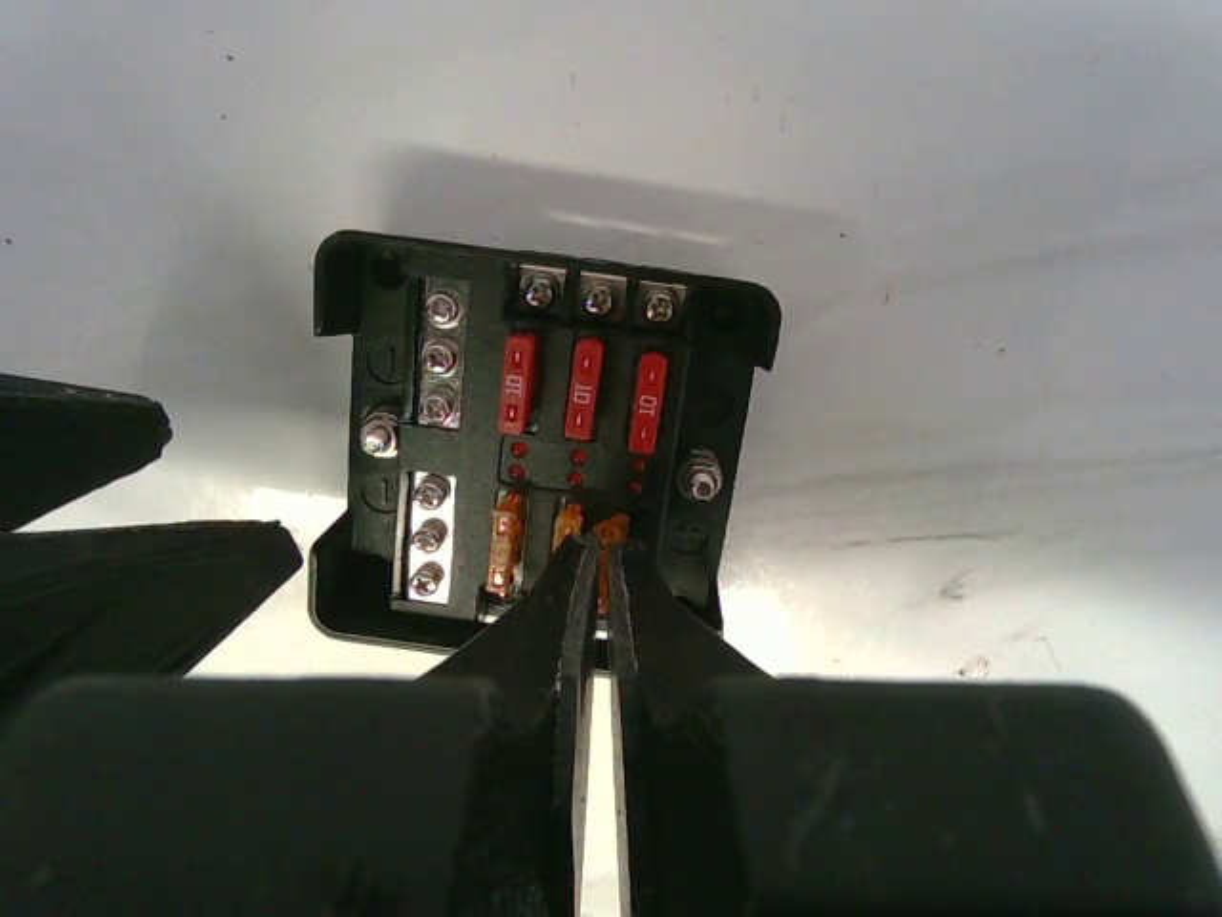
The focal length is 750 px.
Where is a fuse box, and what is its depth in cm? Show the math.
Position in the image: (545, 400)
Opposite edges: (349, 434), (734, 478)
Span in pixels = sqrt((734 - 349)^2 + (478 - 434)^2) = 388 px
Real span: about 8.4 cm
Depth = focal length * real span / span in pixels = 750 * 8.4 / 388 = 16.2 cm
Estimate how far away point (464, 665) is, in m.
0.08
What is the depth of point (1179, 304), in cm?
16.3
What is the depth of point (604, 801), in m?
0.21
